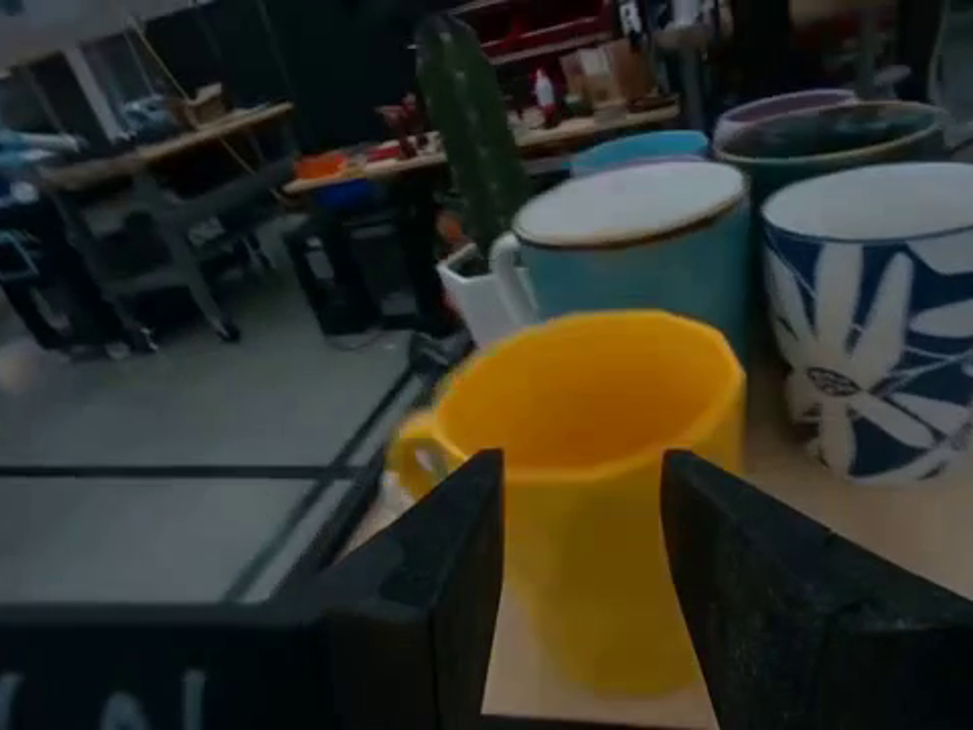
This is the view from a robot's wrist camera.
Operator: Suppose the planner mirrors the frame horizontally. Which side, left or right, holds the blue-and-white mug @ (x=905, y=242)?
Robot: Left
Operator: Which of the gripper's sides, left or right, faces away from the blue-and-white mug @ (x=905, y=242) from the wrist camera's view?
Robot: Left
